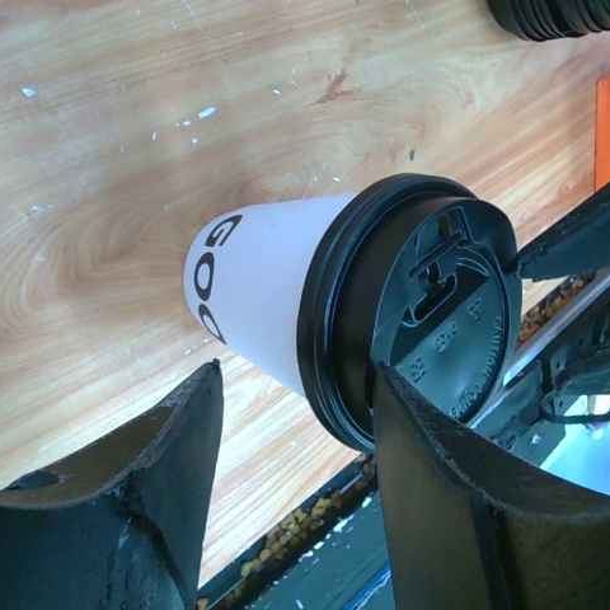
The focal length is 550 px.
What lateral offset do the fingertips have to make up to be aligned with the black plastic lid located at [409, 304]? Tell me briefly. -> 1.2 inches to the right to line up with the black plastic lid located at [409, 304].
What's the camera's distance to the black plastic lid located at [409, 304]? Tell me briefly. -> I'd say 6.0 inches.
